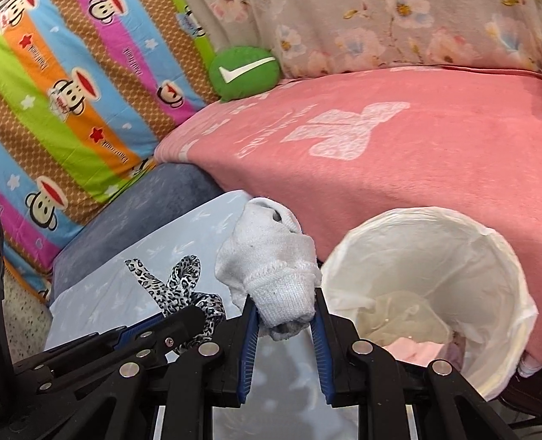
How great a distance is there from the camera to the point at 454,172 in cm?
29.3

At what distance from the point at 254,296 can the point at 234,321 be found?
0.043 ft

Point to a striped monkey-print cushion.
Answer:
(71, 91)

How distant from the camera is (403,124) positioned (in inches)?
17.16

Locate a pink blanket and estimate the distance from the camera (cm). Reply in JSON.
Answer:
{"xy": [432, 150], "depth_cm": 34.7}

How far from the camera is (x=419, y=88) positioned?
0.545m

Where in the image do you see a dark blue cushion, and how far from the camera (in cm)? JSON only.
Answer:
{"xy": [148, 210], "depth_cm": 80.1}

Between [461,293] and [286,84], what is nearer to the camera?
[461,293]

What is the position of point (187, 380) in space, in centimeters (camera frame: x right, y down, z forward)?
(-2.4, 4.4, 6.1)

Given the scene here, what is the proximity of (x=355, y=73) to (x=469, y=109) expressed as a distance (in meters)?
0.579

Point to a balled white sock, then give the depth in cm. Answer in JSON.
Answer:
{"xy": [271, 256], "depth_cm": 10.5}

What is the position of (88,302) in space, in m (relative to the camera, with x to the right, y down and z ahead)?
(-0.434, 0.185, 0.491)

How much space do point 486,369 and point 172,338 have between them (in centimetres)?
28.0

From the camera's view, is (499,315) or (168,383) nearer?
(168,383)

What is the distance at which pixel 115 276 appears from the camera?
51.4 cm

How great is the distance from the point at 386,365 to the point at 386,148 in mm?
405

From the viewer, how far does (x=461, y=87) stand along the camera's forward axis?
0.474 meters

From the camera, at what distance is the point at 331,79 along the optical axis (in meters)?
0.872

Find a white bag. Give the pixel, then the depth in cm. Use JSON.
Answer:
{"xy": [492, 248], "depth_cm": 22.4}

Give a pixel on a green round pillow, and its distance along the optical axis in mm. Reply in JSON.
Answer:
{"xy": [243, 72], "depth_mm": 1134}

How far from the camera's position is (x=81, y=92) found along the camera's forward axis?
2.506ft

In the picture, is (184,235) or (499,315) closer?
(499,315)

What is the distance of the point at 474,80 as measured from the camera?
0.480 metres
